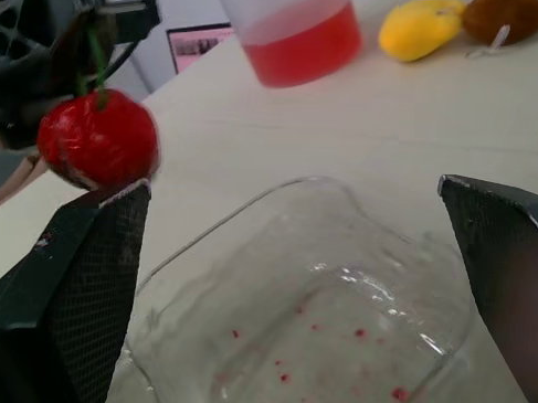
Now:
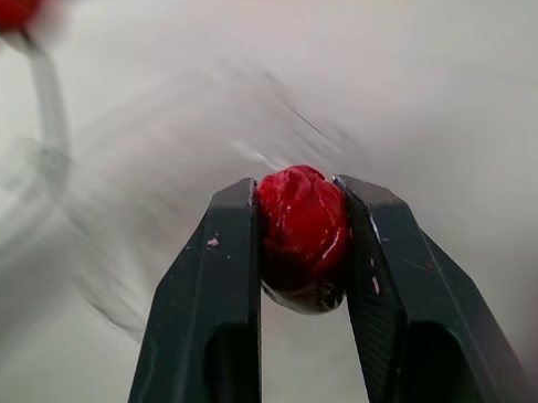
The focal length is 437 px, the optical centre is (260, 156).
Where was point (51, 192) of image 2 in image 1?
hidden
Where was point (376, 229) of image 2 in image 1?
on the gripper
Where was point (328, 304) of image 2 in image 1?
on the gripper
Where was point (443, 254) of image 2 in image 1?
on the gripper
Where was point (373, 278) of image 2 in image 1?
on the gripper
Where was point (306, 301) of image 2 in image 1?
on the gripper
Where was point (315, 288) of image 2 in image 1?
on the gripper
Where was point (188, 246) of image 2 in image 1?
on the gripper
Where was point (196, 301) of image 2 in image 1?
on the gripper
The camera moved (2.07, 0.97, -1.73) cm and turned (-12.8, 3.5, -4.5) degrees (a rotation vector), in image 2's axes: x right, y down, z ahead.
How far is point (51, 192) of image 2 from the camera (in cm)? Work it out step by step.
Same point in image 1: hidden, so can't triangulate
Depth ≈ 39.9 cm
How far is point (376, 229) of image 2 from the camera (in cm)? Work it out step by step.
Same point in image 1: it moves with the camera, so can't triangulate
Depth ≈ 7.1 cm
